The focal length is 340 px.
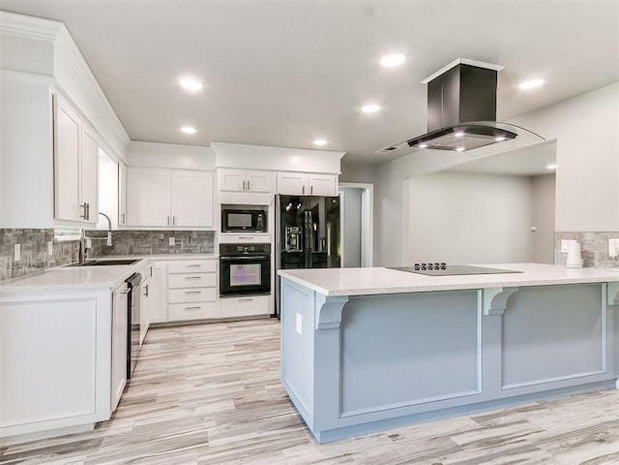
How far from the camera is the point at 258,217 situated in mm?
5000

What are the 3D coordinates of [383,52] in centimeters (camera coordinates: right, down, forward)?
(51, -124, 236)

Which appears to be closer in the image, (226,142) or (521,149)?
(521,149)

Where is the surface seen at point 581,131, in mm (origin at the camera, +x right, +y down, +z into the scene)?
(2412, -895, 3023)

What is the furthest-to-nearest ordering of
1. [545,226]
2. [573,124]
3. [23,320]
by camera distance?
[545,226]
[573,124]
[23,320]

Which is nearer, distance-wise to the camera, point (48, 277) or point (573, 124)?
point (48, 277)

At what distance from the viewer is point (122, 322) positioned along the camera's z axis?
8.07ft

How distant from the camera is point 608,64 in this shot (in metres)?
2.52

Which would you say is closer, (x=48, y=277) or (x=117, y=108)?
(x=48, y=277)

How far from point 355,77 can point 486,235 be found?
587cm

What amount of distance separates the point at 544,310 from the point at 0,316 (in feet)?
11.5

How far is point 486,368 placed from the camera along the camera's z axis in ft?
7.61

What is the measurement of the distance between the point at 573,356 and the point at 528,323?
0.51m

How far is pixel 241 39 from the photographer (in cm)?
221

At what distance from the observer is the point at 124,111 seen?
138 inches

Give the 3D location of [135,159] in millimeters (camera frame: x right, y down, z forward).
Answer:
(-2383, -1002, 4684)

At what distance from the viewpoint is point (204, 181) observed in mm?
4969

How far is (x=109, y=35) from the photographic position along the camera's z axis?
7.07 ft

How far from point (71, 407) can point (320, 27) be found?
273cm

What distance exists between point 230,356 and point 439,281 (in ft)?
7.57

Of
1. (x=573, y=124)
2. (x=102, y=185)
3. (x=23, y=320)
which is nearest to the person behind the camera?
(x=23, y=320)

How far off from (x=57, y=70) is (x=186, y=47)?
79cm

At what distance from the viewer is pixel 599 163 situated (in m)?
2.88
